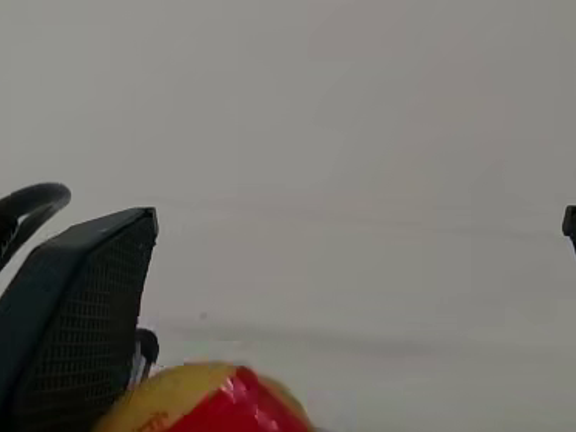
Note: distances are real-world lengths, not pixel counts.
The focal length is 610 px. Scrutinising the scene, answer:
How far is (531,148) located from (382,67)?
0.121 m

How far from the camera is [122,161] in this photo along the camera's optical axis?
38.9 cm

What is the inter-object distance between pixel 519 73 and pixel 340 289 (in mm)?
191

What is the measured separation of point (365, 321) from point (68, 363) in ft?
0.714

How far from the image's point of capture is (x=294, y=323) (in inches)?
11.14

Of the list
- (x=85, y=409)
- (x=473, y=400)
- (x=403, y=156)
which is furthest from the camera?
(x=403, y=156)

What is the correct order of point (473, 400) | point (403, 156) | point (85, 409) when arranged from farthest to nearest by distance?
point (403, 156) → point (473, 400) → point (85, 409)

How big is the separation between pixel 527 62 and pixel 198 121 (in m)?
0.215

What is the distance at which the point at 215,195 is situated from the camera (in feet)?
1.149

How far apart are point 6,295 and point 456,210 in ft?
0.880

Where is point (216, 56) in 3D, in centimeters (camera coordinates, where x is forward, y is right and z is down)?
(45.2, -5.3, -12.0)

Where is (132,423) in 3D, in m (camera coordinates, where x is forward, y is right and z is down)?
(0.070, -0.017, 0.023)

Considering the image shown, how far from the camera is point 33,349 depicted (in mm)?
62

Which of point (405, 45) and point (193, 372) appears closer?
point (193, 372)

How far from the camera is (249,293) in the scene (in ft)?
0.981

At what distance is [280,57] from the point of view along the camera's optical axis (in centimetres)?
43.4

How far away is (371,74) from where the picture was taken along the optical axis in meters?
0.399

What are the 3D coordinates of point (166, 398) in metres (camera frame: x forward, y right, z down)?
(0.071, -0.014, 0.021)

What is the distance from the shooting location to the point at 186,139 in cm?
39.1

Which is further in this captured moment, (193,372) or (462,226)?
(462,226)

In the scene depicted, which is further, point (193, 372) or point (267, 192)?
point (267, 192)

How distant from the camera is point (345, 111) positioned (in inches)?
14.92

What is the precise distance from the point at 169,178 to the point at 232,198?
0.159ft
